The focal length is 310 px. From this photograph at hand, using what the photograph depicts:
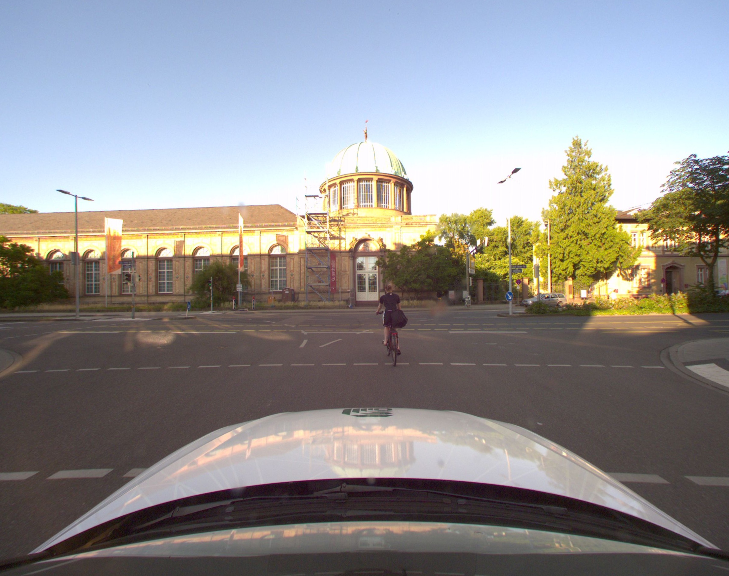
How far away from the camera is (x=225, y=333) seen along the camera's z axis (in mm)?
12765

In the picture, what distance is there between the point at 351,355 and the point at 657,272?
47.3m

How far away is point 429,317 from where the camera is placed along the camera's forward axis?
62.4 ft

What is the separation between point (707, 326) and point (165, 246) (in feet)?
156

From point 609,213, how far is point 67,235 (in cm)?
6524

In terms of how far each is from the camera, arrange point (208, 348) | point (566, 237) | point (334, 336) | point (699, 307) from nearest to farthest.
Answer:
point (208, 348)
point (334, 336)
point (699, 307)
point (566, 237)

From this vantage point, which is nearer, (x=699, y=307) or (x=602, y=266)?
(x=699, y=307)

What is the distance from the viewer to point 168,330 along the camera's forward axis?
14419 mm

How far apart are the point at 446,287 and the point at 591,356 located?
25.6m

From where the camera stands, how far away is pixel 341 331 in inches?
495

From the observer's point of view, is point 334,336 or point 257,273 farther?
point 257,273

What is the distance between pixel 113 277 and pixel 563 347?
48172mm

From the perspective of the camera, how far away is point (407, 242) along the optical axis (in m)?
36.3

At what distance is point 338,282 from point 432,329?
24.3 meters

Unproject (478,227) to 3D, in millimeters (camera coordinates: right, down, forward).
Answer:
(25029, -13043, 67703)

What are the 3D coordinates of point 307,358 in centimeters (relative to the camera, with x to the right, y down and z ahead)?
(-139, 169, 741)

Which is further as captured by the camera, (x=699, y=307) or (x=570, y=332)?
(x=699, y=307)

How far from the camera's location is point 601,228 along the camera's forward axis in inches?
1337

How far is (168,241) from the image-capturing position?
38.4 meters

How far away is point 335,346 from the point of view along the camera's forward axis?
30.4 ft

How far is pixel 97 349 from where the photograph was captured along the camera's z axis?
9816 millimetres

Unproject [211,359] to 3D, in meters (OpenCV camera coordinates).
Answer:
(-3.84, 1.77, 7.62)

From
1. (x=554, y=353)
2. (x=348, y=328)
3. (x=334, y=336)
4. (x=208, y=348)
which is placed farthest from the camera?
(x=348, y=328)
